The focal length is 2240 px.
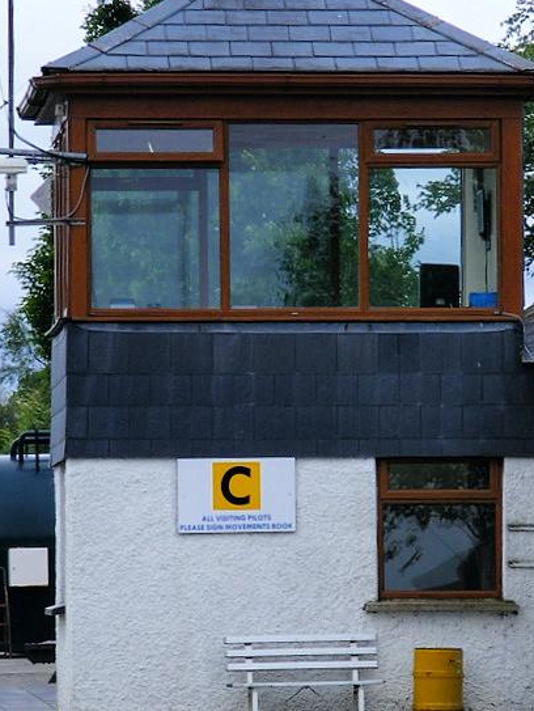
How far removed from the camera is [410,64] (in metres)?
19.6

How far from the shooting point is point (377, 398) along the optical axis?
19607mm

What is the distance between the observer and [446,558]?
19702 millimetres

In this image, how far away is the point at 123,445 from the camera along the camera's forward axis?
19330 millimetres

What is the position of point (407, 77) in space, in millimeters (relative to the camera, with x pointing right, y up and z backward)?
(1213, 2389, -19349)

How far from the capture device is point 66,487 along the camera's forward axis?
19329 mm

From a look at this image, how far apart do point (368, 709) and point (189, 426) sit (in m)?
2.90

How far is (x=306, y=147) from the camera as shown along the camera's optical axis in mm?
19505

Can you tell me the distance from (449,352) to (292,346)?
1393 millimetres

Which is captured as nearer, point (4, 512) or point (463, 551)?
point (463, 551)

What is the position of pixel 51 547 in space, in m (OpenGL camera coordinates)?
(-2.82, -2.52, -29.35)

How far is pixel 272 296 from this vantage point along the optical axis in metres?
19.6

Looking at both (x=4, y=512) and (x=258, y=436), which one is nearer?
(x=258, y=436)

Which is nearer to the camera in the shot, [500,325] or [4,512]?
[500,325]

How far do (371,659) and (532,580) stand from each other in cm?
159

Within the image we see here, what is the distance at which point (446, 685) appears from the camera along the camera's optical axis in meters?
19.0

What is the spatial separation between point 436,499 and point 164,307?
2.93m

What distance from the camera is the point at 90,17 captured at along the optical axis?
120ft

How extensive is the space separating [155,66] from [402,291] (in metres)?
2.91

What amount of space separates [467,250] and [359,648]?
3.64m

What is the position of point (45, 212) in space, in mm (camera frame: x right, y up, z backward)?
(-2108, 1355, -21390)
